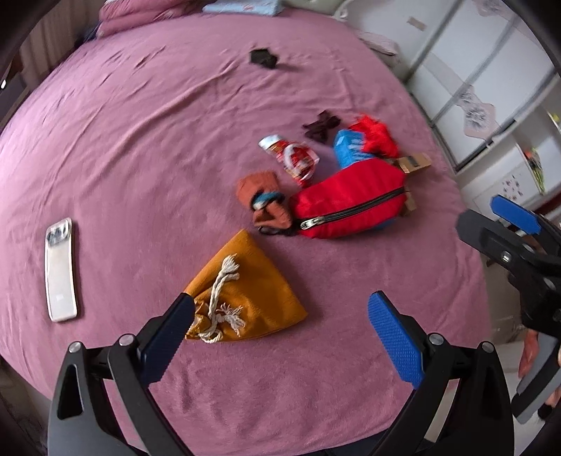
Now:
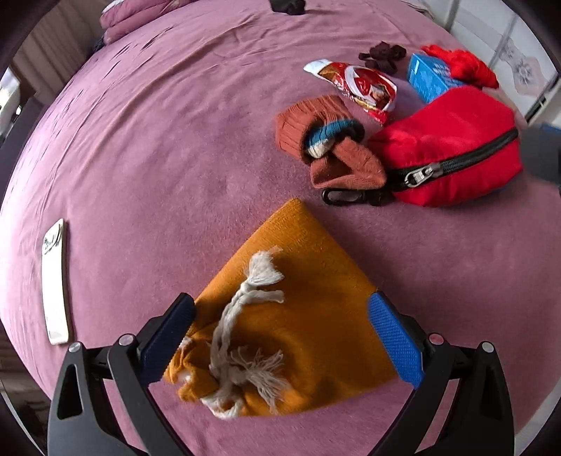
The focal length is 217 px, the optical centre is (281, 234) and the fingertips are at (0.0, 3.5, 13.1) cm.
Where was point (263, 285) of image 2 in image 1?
[229, 269]
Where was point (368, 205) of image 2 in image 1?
[283, 236]
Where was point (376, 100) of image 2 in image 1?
[300, 170]
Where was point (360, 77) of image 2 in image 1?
[294, 153]
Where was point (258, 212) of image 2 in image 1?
[224, 234]
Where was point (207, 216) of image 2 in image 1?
[195, 234]
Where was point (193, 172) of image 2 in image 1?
[186, 206]
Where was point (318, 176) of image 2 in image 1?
[257, 219]
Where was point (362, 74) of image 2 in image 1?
[296, 151]
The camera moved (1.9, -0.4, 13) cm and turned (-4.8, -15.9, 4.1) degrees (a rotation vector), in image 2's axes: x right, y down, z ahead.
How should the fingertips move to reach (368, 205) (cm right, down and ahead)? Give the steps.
In image 1: (283, 236)
Lens distortion: too large to triangulate
Depth ≈ 14.1 cm
Right of the camera ≈ 6.0 cm
Down from the camera ≈ -2.0 cm
From the fingertips = (right, down, depth) - fingertips = (6.0, -2.0, 14.1) - (0.0, 3.5, 13.1) = (6.0, -5.5, 1.0) cm
Between the fingers? no
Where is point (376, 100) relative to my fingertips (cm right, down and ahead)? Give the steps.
In image 1: (300, 170)
Lens distortion: too large to triangulate
Depth ≈ 14.9 cm
Right of the camera ≈ 8.3 cm
Down from the camera ≈ -11.7 cm
From the fingertips = (right, down, depth) - fingertips = (8.3, -11.7, 14.9) - (0.0, 3.5, 13.1) = (8.3, -15.2, 1.8) cm
Between the fingers? no
